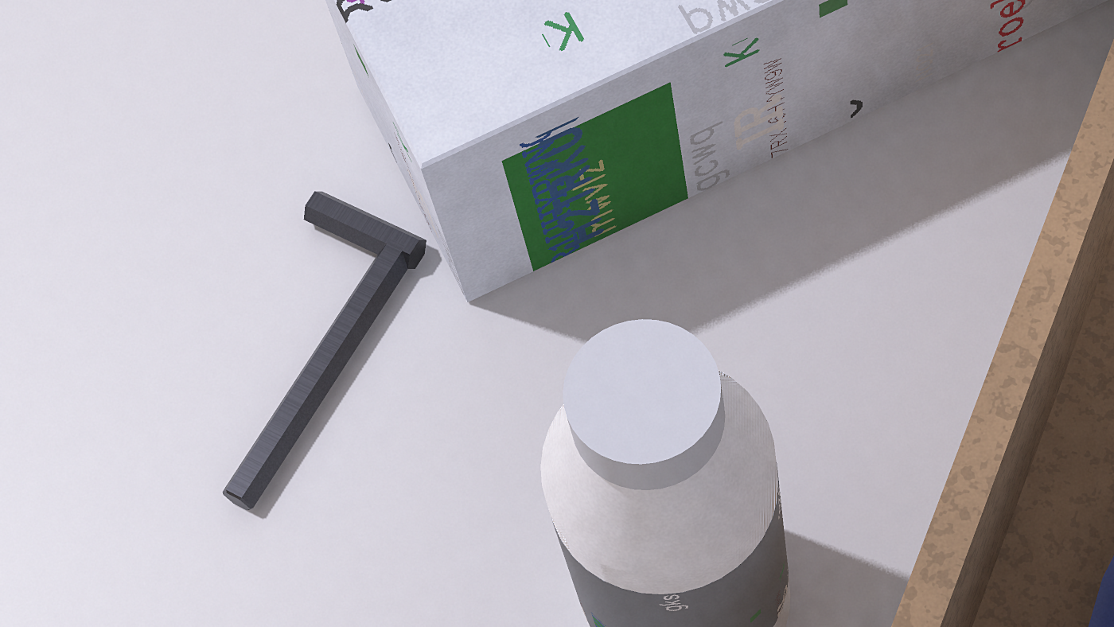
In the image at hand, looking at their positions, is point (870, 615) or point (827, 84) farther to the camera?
point (827, 84)

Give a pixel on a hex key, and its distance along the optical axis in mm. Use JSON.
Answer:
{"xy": [336, 340], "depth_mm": 594}

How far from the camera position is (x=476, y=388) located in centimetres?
59.3

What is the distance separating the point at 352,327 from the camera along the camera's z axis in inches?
23.45

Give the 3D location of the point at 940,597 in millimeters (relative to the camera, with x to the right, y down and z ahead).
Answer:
(75, 56, 477)

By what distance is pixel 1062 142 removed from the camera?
60.3 centimetres

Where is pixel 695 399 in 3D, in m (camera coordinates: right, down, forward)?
(0.026, 0.016, 0.457)

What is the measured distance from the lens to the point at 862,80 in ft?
1.960

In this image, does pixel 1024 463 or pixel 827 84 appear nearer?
pixel 1024 463

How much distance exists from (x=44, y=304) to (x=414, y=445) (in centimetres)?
10.6

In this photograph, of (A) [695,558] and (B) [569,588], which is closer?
(A) [695,558]

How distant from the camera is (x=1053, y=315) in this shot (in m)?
0.501

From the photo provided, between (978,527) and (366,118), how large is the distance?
0.218 meters

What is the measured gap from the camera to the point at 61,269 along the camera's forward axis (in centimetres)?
62.2

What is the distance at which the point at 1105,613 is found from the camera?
52.3cm

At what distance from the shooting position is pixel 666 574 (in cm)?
48.0

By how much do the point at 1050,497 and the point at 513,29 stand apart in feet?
0.537

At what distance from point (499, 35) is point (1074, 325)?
147mm
